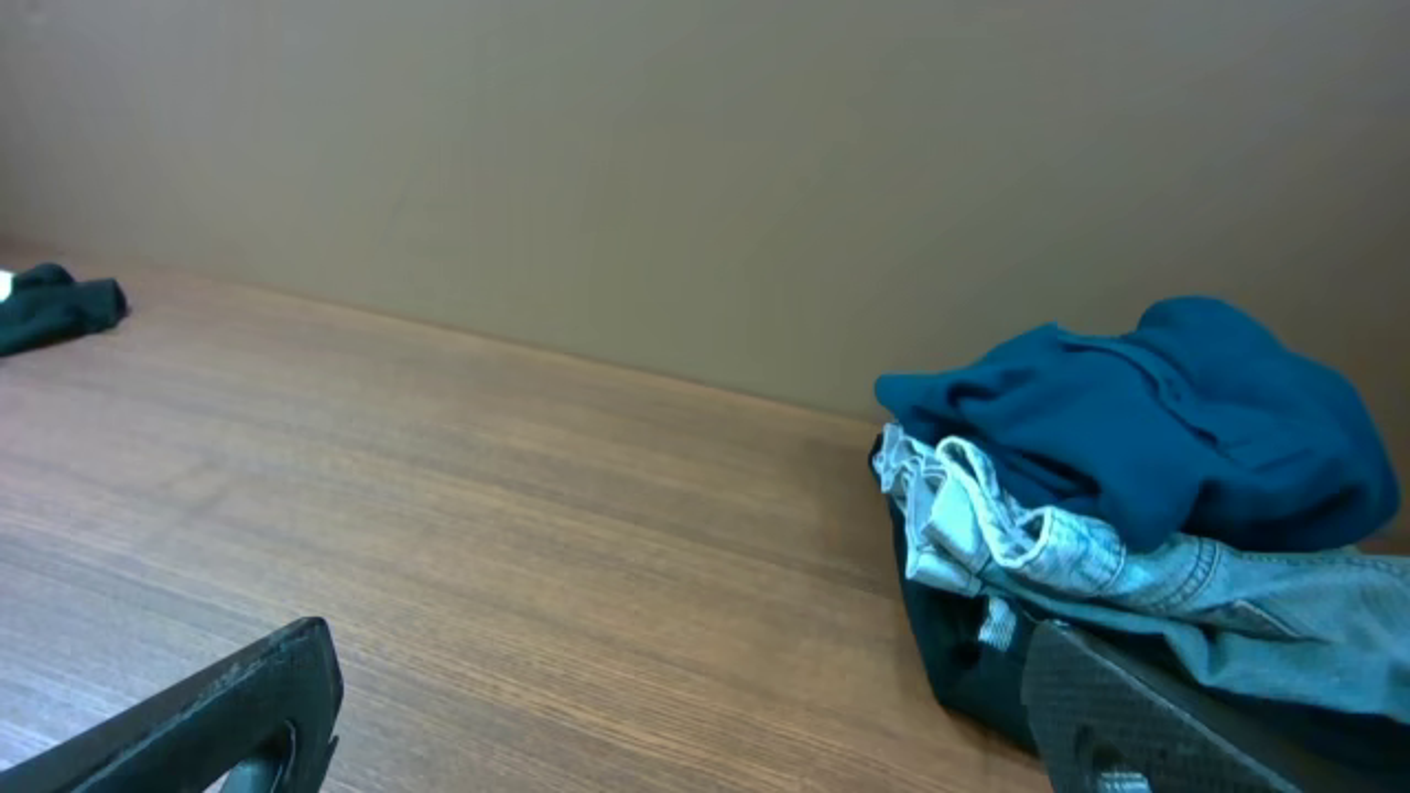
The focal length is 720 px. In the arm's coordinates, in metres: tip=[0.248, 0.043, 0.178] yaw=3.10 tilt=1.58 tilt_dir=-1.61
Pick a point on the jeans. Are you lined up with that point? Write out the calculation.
Jeans: pixel (1281, 624)
Spot straight below the gripper: below the picture
Gap right in the picture ≈ 0.287 m
Gap up in the picture ≈ 0.187 m
Picture right, in the arm's axes = (cos(yaw), sin(yaw)) = (cos(3.10), sin(3.10)) = (-0.999, 0.042)
Picture up, in the arm's axes = (-sin(yaw), cos(yaw)) = (-0.042, -0.999)
Move = gap right × picture right + gap up × picture up = 0.287 × (-0.999, 0.042) + 0.187 × (-0.042, -0.999) = (-0.295, -0.175) m
New position = tip + move = (0.248, 0.043) + (-0.295, -0.175) = (-0.047, -0.132) m
Length of the move = √((-0.295)² + (-0.175)²) = 0.343 m
Lined up (within 0.02 m)? 0.343 ≥ 0.02, so no
